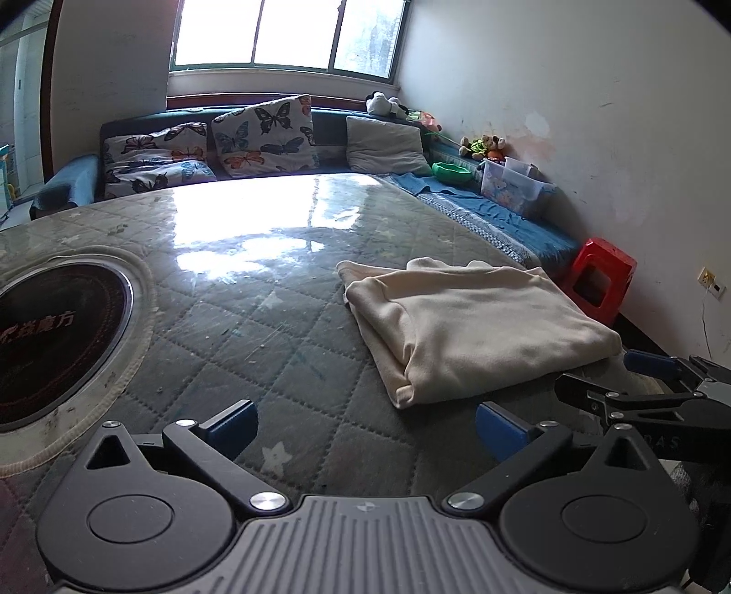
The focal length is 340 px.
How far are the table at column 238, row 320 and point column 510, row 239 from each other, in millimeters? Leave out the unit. 1459
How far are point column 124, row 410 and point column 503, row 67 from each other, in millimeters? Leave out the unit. 2656
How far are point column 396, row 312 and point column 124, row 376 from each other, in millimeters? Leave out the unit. 206
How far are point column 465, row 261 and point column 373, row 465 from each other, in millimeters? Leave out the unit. 315
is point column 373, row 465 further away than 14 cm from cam yes
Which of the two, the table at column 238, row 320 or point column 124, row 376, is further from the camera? table at column 238, row 320
